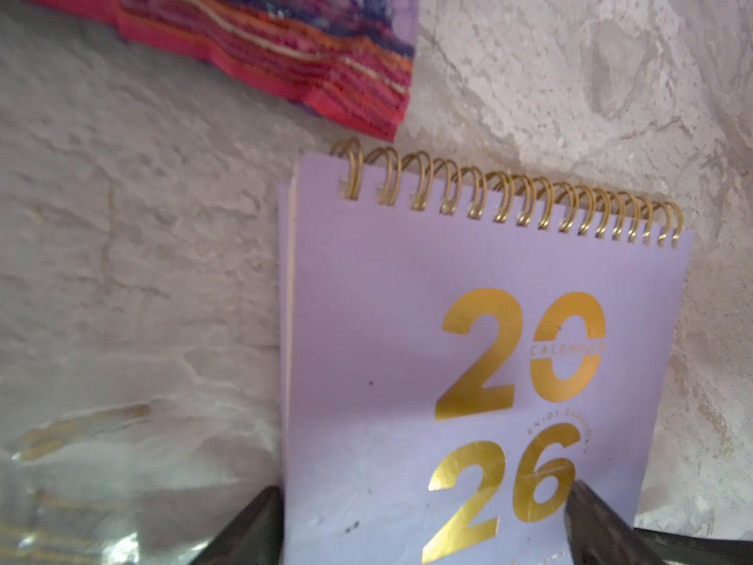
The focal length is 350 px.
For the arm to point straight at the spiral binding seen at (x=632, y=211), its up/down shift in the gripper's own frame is 57 millimeters up.
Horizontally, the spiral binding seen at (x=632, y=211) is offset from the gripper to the right.
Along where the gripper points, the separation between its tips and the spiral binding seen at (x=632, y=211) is 74 millimeters.
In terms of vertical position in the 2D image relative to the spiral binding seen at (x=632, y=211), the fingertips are further down.
